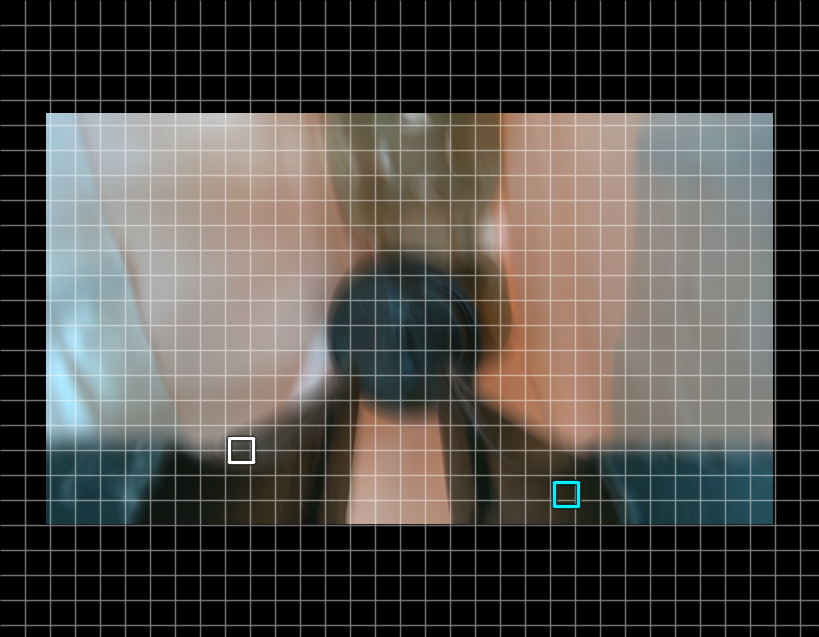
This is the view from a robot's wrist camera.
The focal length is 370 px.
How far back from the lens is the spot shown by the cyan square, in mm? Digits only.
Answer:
41
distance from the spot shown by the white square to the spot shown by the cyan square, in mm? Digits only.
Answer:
55
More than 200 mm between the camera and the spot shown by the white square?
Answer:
No
